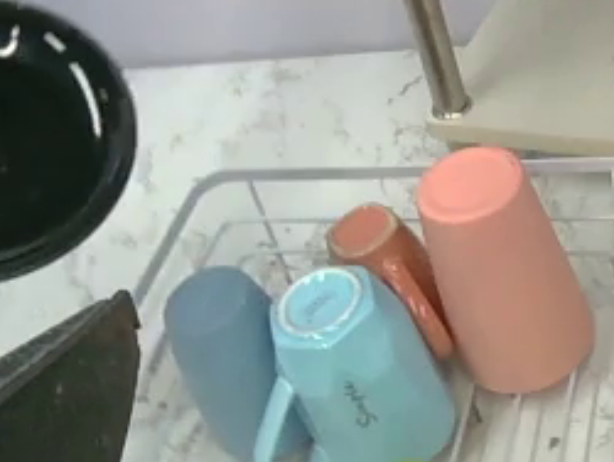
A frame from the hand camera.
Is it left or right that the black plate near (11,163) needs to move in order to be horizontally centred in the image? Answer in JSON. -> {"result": "right"}
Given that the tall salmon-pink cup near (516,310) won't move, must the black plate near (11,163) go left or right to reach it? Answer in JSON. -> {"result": "right"}
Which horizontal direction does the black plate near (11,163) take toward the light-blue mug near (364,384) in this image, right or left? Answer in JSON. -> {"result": "right"}
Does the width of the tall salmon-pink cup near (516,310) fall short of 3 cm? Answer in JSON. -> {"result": false}
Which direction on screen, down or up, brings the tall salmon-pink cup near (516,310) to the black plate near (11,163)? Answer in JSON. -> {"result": "up"}
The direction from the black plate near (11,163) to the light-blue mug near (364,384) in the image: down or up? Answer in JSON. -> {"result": "down"}
